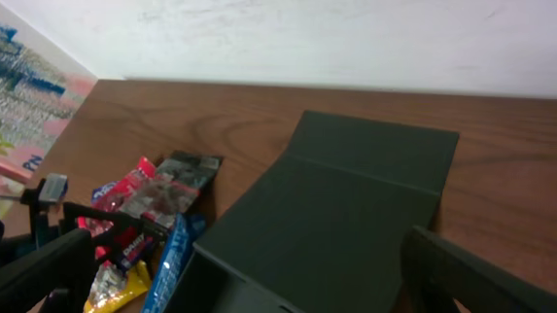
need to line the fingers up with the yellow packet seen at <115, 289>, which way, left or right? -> Left.
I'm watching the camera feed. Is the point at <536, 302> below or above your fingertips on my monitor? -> Below.
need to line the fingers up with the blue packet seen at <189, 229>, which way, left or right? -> Left.
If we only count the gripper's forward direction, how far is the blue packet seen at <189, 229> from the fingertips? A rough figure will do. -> Approx. 27 cm.
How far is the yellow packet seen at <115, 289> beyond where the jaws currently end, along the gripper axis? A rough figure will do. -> Approx. 25 cm.
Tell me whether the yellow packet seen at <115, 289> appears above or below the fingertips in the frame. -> Below.
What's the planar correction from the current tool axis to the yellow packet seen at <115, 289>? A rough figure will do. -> 19 cm left, 32 cm down.
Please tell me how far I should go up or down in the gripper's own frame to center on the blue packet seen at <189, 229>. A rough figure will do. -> 22 cm down.
